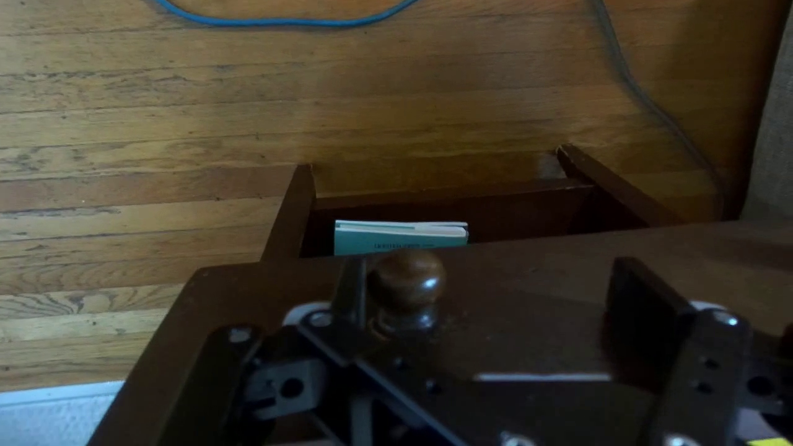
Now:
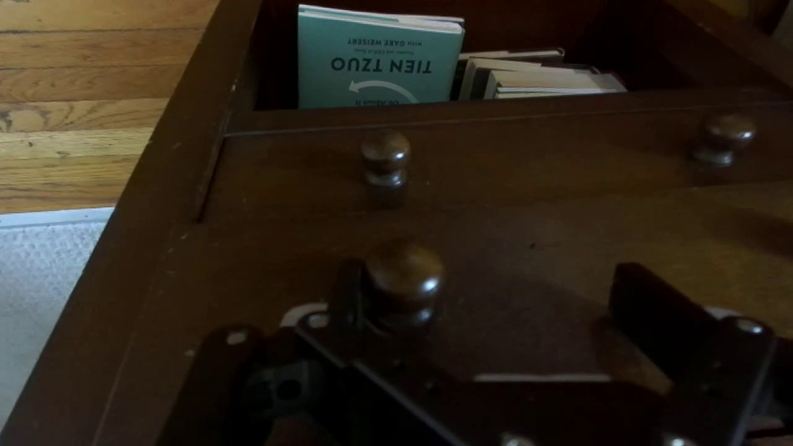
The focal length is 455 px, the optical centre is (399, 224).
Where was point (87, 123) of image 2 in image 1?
[146, 304]
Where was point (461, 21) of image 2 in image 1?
[465, 225]
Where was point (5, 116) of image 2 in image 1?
[79, 300]
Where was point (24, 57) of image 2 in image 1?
[106, 253]
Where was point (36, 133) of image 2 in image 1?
[102, 314]
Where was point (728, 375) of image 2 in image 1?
on the gripper
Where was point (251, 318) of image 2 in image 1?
moved
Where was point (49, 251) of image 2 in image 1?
[87, 423]
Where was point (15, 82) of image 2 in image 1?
[94, 273]
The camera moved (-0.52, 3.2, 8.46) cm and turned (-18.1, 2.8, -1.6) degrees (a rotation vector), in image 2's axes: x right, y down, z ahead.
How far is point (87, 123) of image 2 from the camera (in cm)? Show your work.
In image 1: (146, 304)
Lens distortion: small
With the camera's turn undone = (146, 304) rotated by (18.1, -2.8, 1.6) degrees = (117, 152)
Shift in x = 117 - 87 = 30 px
Pixels from centre = 117 - 399 = -282 px
Depth = (focal length * move right - pixels from centre * move ahead) / shift = (455 * (-0.52) - (-282) * 8.46) / 30 = (-236.6 - (-2385.72)) / 30 = 2149.12 / 30 = 71.6 cm
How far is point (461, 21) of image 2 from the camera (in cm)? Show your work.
In image 1: (465, 225)
Lens distortion: small
With the camera's turn undone = (465, 225) rotated by (18.1, -2.8, 1.6) degrees = (447, 79)
Shift in y = 79 - 21 = 58 px
Pixels from centre = 79 - 224 = -145 px
Depth = (focal length * move down - pixels from centre * move ahead) / shift = (455 * 3.2 - (-145) * 8.46) / 58 = (1456 - (-1226.7)) / 58 = 2682.7 / 58 = 46.3 cm
